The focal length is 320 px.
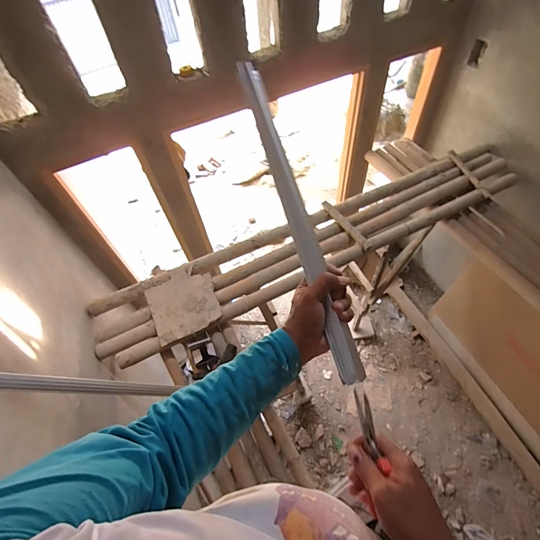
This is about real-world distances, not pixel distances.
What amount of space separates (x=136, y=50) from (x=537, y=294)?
8.156ft

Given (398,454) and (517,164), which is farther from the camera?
(517,164)

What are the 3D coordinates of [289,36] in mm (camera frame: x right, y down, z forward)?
(108, -1291, 1758)

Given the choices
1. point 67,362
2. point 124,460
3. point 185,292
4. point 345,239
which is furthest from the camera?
point 345,239

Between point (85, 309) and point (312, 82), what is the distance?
1971 millimetres

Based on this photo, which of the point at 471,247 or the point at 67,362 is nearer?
the point at 67,362

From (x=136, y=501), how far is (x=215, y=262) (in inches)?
65.66

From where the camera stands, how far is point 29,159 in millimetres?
1655

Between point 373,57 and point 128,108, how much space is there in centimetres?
155.4

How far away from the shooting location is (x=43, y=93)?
5.038 ft

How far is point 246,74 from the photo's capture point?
577 millimetres

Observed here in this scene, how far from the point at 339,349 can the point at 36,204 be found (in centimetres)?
193.4

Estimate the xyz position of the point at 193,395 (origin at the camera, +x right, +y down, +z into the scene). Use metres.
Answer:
(-0.098, 0.160, 0.406)

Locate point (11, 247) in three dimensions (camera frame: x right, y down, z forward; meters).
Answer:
(-1.102, -0.096, 1.352)

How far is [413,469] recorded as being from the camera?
377 millimetres

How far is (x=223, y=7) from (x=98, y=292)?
67.85 inches

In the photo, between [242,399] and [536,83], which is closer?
[242,399]

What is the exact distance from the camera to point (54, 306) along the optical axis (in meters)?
1.385

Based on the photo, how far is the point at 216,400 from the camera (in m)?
0.399

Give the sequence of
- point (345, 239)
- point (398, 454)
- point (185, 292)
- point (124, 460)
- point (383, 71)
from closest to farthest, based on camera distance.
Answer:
point (124, 460)
point (398, 454)
point (185, 292)
point (345, 239)
point (383, 71)

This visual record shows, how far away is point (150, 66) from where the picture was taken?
159.1 cm

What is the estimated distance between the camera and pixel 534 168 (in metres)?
2.179

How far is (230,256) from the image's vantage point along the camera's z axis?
6.334ft
